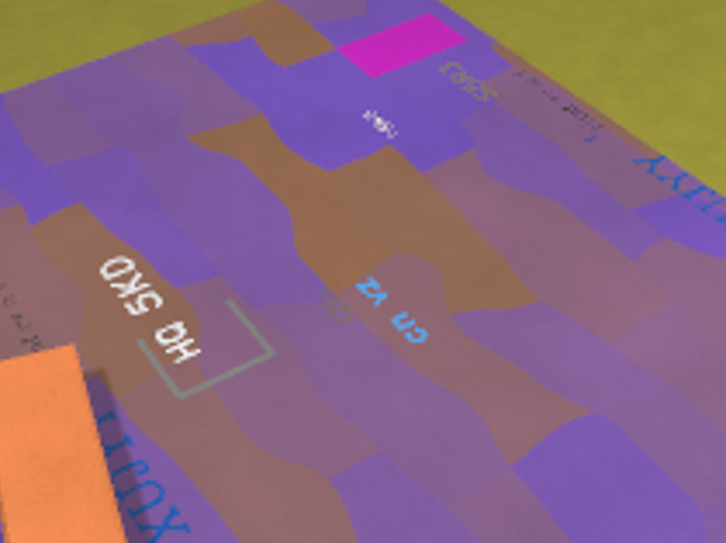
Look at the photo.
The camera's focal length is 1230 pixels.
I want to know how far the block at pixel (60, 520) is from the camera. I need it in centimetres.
24.9 cm
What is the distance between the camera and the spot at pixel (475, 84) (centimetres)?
40.8 cm
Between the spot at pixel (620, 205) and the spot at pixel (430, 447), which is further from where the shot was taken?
the spot at pixel (620, 205)
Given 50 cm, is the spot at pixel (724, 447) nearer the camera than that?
yep
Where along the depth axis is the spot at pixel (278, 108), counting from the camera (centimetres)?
39.5 cm
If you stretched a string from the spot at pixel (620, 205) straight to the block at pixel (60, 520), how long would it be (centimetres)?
19.2 cm
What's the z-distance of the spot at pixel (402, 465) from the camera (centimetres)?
29.6 cm
